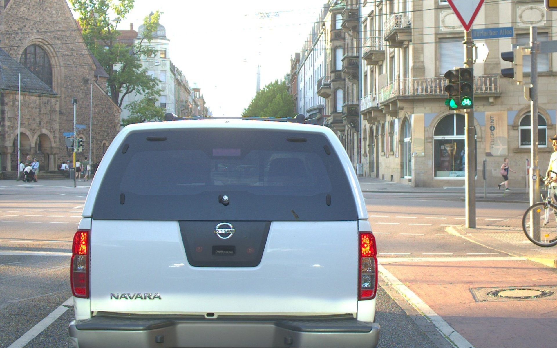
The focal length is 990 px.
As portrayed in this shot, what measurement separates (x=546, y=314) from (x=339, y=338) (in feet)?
15.1

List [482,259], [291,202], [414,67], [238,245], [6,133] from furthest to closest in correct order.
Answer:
[6,133]
[414,67]
[482,259]
[291,202]
[238,245]

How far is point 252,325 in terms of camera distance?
5538 millimetres

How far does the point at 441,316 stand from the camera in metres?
9.63

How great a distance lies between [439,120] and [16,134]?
36.8 meters

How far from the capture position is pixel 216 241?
18.0ft

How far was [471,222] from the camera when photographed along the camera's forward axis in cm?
2189

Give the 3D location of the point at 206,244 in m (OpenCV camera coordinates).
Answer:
(-0.38, 0.40, 5.46)

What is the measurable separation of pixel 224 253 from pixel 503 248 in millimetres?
11072

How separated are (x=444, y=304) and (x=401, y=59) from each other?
50.6 metres

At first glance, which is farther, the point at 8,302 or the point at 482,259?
the point at 482,259

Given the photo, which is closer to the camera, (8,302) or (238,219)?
(238,219)

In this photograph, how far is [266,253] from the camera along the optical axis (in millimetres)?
5470

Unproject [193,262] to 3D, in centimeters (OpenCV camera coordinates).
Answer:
(-46, 51, 547)

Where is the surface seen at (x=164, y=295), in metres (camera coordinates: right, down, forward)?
(-0.62, 0.68, 5.48)

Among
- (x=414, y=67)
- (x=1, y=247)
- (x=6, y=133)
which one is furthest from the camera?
(x=6, y=133)

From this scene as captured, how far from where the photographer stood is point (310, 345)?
5.41 m

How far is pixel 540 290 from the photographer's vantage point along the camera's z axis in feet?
35.8

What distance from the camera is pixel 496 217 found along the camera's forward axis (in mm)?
23517

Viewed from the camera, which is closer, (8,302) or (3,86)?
(8,302)

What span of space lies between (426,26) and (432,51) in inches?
52.1

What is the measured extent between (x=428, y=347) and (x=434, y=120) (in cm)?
4373

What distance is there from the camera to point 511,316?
31.0 feet
